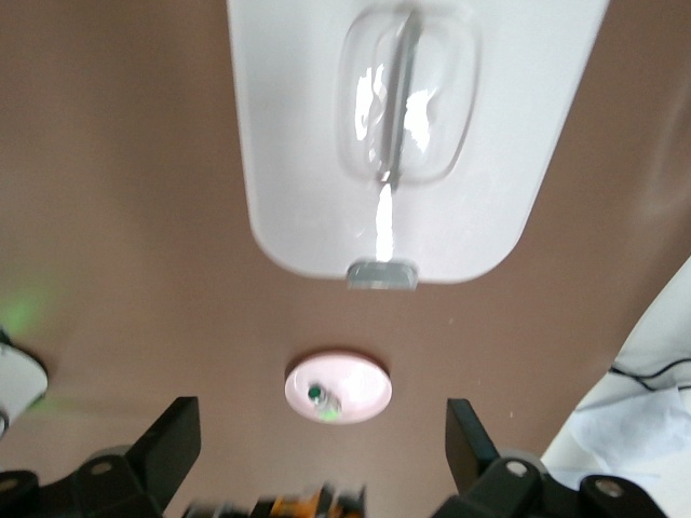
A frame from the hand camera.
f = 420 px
Judging from the image, how far is the surface at column 402, row 22 from the surface at column 134, row 372? Report lengths in cm. Tell me briefly.
Answer:
Close to 69.5 cm.
I'd like the distance from the camera to the surface at column 321, row 228. Report lengths in cm. Tell me briefly.
Answer:
36.2 cm or so.
Measure the surface at column 251, row 475 to the surface at column 473, row 310, straight line. Report lengths in cm. Tell me briefly.
Answer:
Close to 65.3 cm.
How far is the surface at column 402, row 22 from me, looking through this camera? Report lengths in cm. Tell me briefly.
Answer:
Roughly 27.0 cm from the viewpoint.
